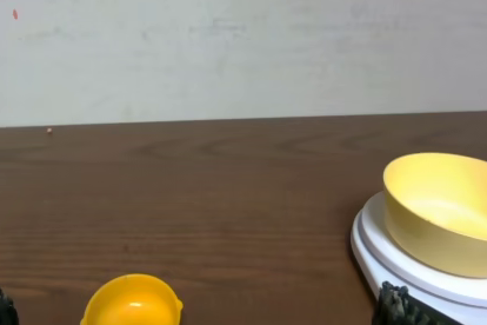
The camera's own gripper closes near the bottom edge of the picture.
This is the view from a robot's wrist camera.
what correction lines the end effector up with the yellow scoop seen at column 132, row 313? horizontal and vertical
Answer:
Left 47 millimetres / down 143 millimetres.
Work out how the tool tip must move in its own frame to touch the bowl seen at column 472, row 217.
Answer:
Right 235 millimetres / down 100 millimetres / forward 205 millimetres.
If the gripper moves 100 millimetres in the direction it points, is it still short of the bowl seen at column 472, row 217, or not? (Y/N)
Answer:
Y.
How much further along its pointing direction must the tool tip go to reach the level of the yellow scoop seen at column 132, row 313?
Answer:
138 millimetres.
